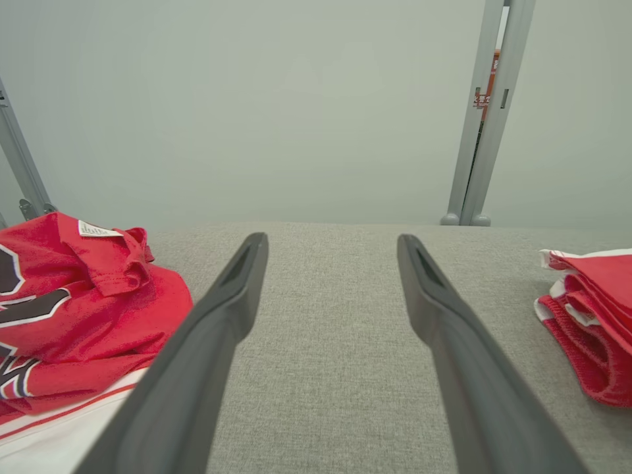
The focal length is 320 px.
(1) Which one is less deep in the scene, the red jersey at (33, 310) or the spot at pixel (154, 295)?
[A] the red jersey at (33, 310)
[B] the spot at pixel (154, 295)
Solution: [A]
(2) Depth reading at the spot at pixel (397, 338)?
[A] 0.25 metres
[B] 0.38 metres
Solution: [A]
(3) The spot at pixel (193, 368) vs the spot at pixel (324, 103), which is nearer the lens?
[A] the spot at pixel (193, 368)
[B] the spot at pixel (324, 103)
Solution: [A]
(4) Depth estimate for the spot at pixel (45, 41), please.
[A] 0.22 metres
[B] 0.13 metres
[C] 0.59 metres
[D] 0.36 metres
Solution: [C]
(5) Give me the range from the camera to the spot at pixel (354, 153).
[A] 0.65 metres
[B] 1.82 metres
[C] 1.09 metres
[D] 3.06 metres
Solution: [A]
